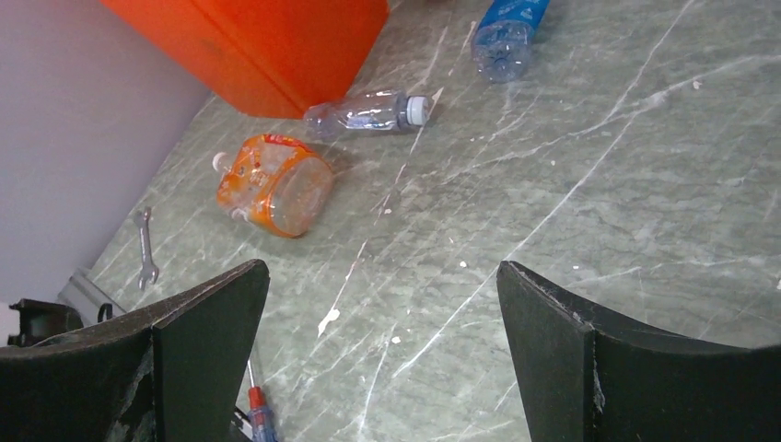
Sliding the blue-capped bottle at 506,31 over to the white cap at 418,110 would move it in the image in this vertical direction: down.
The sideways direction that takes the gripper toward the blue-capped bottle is right.
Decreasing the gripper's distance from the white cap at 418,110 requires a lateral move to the right.
